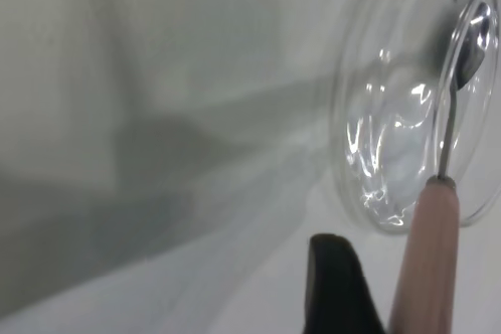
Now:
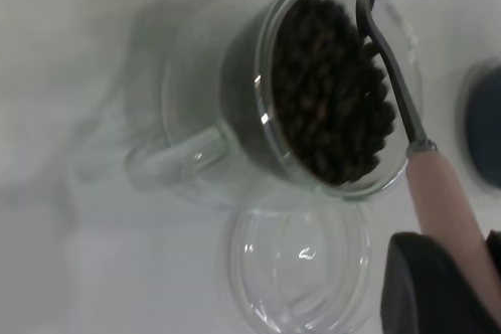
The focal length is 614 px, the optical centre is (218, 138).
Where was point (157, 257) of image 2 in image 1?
[242, 3]
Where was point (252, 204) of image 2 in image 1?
out of view
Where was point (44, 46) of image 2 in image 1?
out of view
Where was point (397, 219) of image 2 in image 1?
[494, 82]
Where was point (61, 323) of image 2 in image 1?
[45, 71]
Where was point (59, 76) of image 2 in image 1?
out of view
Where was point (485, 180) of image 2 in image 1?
out of view
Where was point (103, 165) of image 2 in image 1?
out of view
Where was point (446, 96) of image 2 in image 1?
out of view
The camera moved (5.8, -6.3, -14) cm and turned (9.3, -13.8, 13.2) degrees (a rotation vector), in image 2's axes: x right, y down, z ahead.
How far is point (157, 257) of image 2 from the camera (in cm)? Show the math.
In image 1: (242, 3)
Lens distortion: small
With the camera's turn undone = (242, 3) rotated by (-9.3, 13.8, -13.2) degrees = (370, 82)
Parallax in x = 370 - 157 = 213 px
Pixels from centre = 370 - 218 = 152 px
Depth = (focal length * move right - pixels from centre * move ahead) / parallax = (614 * 5.8 - 152 * (-14)) / 213 = (3561.2 - (-2128)) / 213 = 5689.2 / 213 = 26.7 cm
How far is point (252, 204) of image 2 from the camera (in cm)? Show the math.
In image 1: out of view, so can't triangulate
Estimated depth: about 29.6 cm
